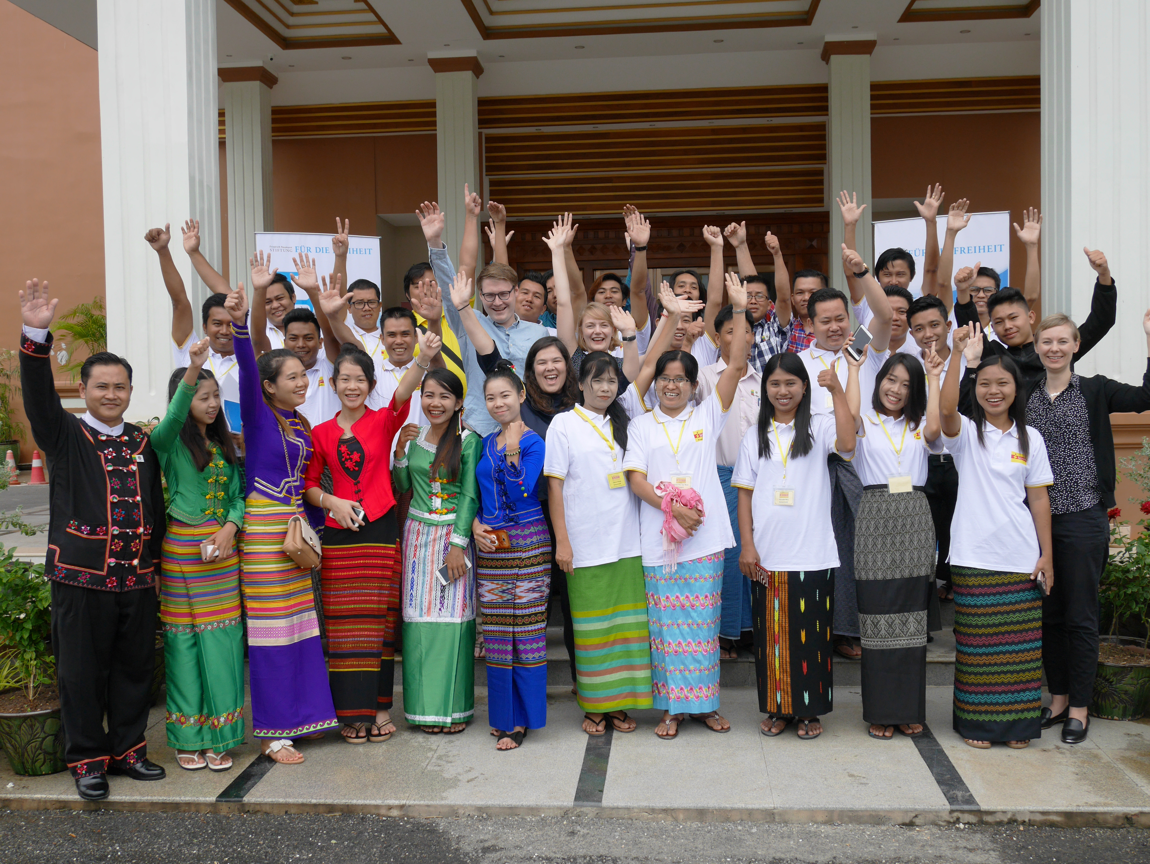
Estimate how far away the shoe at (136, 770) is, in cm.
461.0
